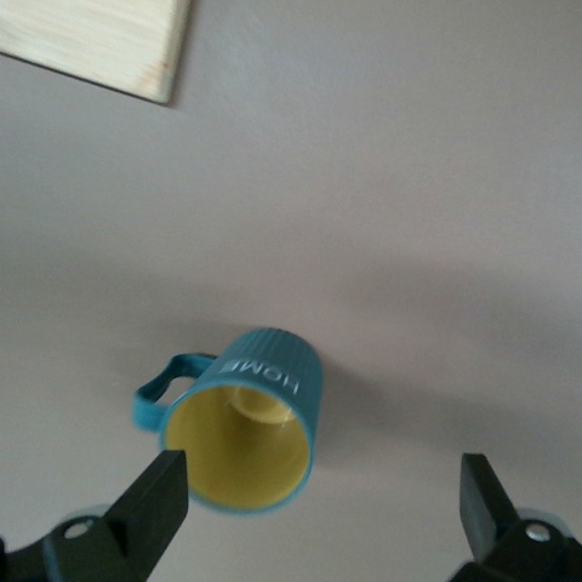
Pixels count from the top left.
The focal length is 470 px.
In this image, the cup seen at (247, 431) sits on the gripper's left.
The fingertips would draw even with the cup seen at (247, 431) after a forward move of 16.3 centimetres.
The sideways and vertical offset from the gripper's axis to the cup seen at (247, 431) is 6.7 centimetres to the left and 5.7 centimetres down.
